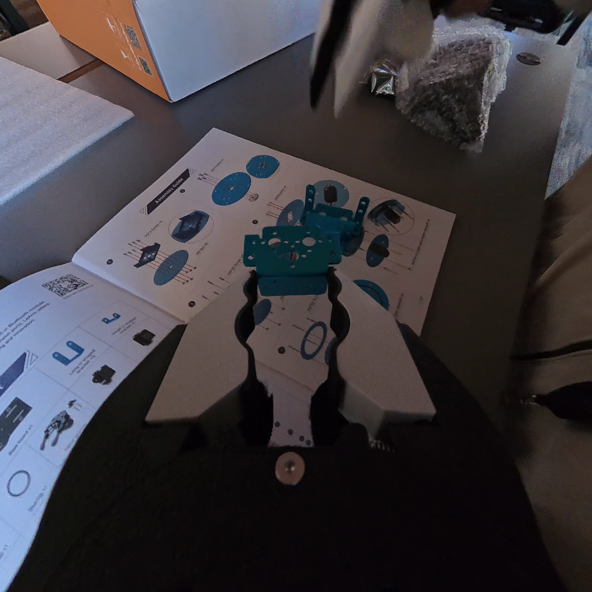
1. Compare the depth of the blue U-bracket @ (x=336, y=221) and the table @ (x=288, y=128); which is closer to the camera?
The blue U-bracket
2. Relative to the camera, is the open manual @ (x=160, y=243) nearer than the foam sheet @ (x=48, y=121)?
Yes
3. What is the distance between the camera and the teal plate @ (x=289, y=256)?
Around 14.6 centimetres
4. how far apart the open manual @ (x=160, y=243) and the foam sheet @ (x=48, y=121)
Around 23.4 centimetres
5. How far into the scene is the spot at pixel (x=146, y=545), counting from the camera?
Around 4.0 centimetres
